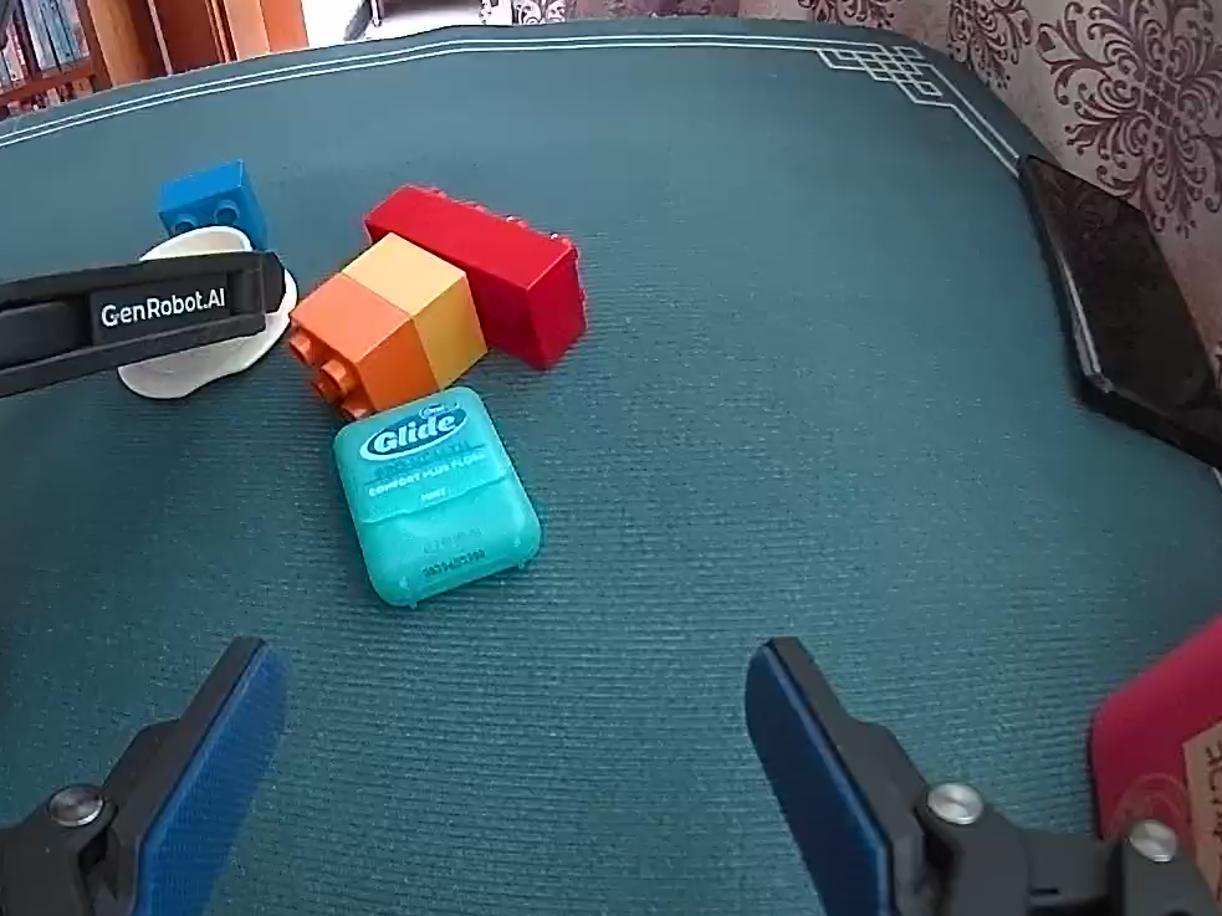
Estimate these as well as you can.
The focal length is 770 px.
Which thirds line could the orange brick at pixel (358, 346) reach without crossing the centre of the frame: right or left?

left

Copying the photo's arrangement of the orange brick at pixel (358, 346) and the black phone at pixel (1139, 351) onto a shelf, which side would the orange brick at pixel (358, 346) occupy, right or left?

left

After a quarter turn to the right, which edge would the black phone be closer to, the bottom or top?

bottom

